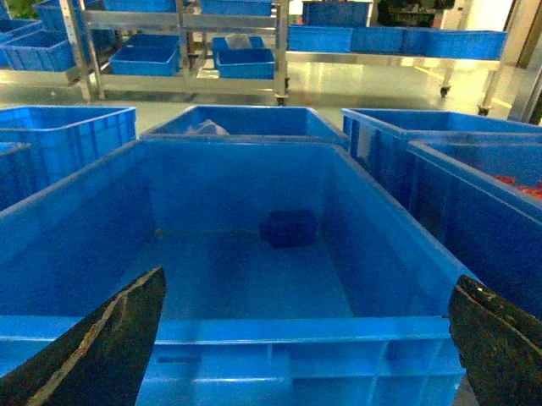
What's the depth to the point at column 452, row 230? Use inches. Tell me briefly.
That's 16.9 inches.
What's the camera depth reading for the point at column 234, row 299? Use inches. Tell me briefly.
16.8 inches or so.
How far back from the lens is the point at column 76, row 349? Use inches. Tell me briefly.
About 2.7 inches.
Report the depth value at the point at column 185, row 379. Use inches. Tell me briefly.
6.1 inches from the camera.
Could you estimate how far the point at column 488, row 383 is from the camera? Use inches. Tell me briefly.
It's roughly 3.3 inches from the lens.
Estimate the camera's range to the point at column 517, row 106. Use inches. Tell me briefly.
It's 33.8 inches away.
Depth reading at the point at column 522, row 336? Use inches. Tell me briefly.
Roughly 2.9 inches.
